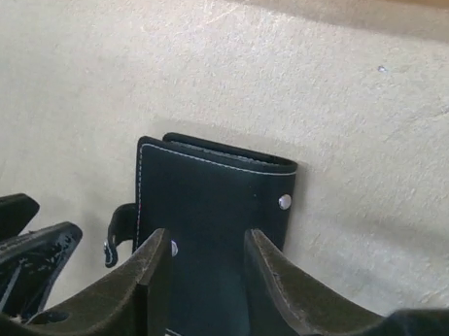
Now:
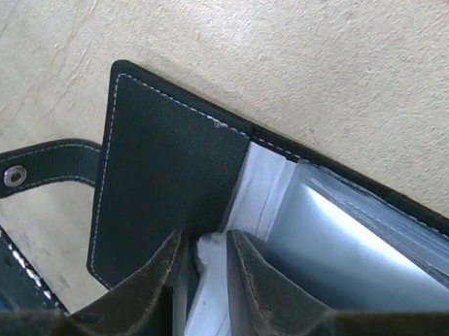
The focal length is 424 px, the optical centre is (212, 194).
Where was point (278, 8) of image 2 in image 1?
[53, 17]
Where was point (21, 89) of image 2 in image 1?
out of view
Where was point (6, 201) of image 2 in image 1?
out of view
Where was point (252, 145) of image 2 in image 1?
moved
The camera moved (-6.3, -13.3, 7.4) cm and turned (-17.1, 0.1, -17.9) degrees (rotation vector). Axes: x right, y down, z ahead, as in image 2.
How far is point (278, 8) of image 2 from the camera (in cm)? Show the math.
Same point in image 1: (53, 17)
Lens distortion: small
Without the rotation = (53, 17) rotated by (17.1, -0.1, 17.9) degrees = (115, -212)
Shift in y = -212 − 8 = -220 px
Pixels from centre = -212 − 194 = -406 px
Depth = (focal length × move down − pixels from centre × move ahead) ÷ shift = (424 × (-13.3) − (-406) × 7.4) ÷ (-220) = (-5639.2 − (-3004.4)) ÷ (-220) = -2634.8 ÷ (-220) = 12.0 cm
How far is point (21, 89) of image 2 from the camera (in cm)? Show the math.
Same point in image 1: out of view, so can't triangulate
Depth by eye ≈ 20.1 cm
